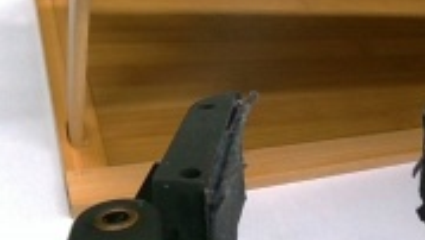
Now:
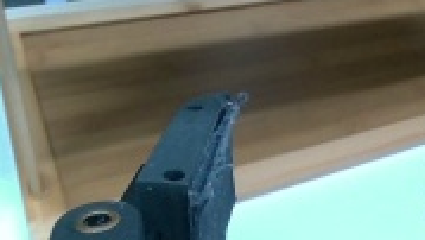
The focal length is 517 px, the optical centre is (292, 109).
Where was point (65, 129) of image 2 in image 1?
[106, 78]
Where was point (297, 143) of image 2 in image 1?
[344, 130]
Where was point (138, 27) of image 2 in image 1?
out of view
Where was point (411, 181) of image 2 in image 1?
out of view
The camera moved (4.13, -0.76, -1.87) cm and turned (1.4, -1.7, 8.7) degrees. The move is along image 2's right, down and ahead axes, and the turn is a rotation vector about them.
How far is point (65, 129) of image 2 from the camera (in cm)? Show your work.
Same point in image 1: (106, 78)
Lens distortion: small
Without the rotation = (106, 78) rotated by (-1.4, 1.7, -8.7) degrees = (122, 118)
Disparity in x = 122 - 65 = 57 px
Pixels from centre = 122 - 292 = -170 px
Depth = (focal length * move right - pixels from centre * move ahead) / disparity = (517 * 4.13 - (-170) * (-1.87)) / 57 = (2135.21 - 317.9) / 57 = 1817.31 / 57 = 31.9 cm
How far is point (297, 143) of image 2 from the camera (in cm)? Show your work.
Same point in image 1: (344, 130)
Lens distortion: small
Without the rotation = (344, 130) rotated by (-1.4, 1.7, -8.7) degrees = (363, 133)
Disparity in x = 363 - 297 = 66 px
Pixels from centre = 363 - 292 = 71 px
Depth = (focal length * move right - pixels from centre * move ahead) / disparity = (517 * 4.13 - 71 * (-1.87)) / 66 = (2135.21 - (-132.77)) / 66 = 2267.98 / 66 = 34.4 cm
